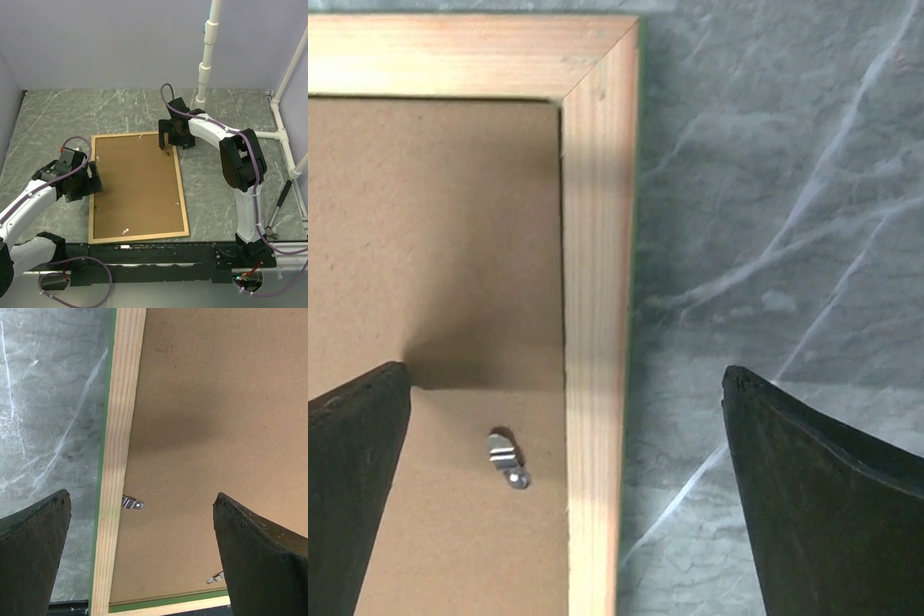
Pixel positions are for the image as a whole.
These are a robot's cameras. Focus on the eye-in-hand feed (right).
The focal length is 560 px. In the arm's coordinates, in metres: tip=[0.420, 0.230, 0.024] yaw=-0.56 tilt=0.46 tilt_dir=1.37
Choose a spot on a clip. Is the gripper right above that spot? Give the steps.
Clip: pixel (507, 459)
Going straight down, the gripper lands at: (563, 375)
Offset right in the image ≈ -0.017 m
Offset up in the image ≈ -0.029 m
Image right, in the arm's axes = (cos(yaw), sin(yaw)) = (cos(-0.56), sin(-0.56)) = (0.847, -0.531)
Image up, in the arm's axes = (-sin(yaw), cos(yaw)) = (0.531, 0.847)
Move = offset right · image right + offset up · image up = -0.017 · (0.847, -0.531) + (-0.029) · (0.531, 0.847) = (-0.030, -0.016) m
Goal = tip + move = (0.420, 0.230) + (-0.030, -0.016) = (0.390, 0.214) m
Distance to move = √((-0.030)² + (-0.016)²) = 0.034 m
Lined up (within 0.02 m)? 0.034 ≥ 0.02, so no
